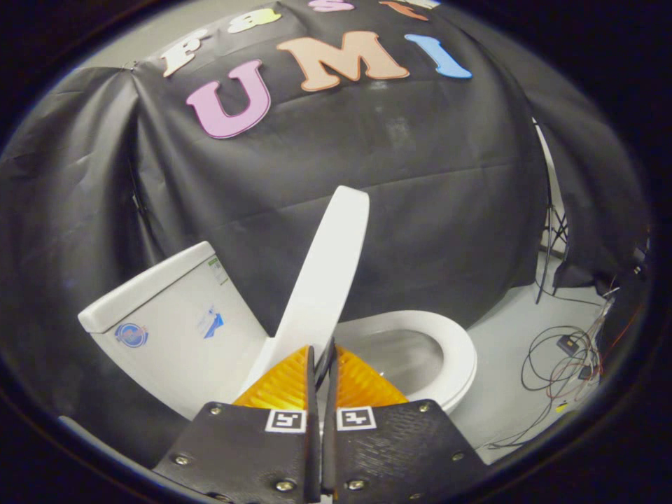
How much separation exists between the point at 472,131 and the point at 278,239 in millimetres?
390

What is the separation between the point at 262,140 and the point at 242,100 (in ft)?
0.37

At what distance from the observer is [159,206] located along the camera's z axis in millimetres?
324

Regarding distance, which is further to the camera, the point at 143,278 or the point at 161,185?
the point at 161,185

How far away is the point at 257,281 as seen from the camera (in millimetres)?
389

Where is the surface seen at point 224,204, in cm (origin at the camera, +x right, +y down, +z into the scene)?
(-19.0, -9.7, 35.4)

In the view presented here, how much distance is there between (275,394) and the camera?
7.9cm

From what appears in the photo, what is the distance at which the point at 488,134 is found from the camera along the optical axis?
27.3 cm

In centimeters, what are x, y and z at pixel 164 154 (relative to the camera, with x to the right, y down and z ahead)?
(-33.4, -23.1, 32.2)

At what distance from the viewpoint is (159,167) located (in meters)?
0.32

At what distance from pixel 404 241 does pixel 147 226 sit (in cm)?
45.1

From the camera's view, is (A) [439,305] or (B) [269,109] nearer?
(B) [269,109]

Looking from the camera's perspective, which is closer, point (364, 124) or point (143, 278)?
point (143, 278)

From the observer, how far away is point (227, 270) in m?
0.38

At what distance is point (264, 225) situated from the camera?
36.1 cm

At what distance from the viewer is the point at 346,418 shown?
0.195 ft

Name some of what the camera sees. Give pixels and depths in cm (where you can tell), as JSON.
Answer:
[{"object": "pale floor", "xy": [511, 392]}, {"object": "oval seat", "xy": [458, 350]}, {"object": "tank", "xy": [175, 322], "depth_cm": 15.4}]

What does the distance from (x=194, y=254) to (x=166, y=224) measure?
0.678 ft
